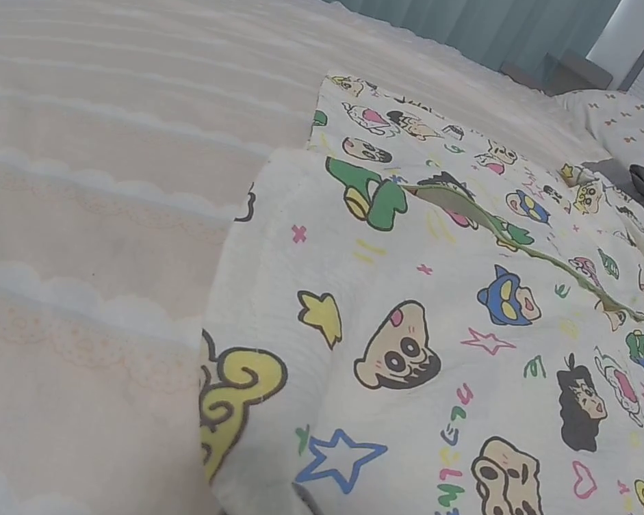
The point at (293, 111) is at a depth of 11.8 inches.
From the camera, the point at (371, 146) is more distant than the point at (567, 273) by 1.9 inches.
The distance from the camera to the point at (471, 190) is 11.7 inches.
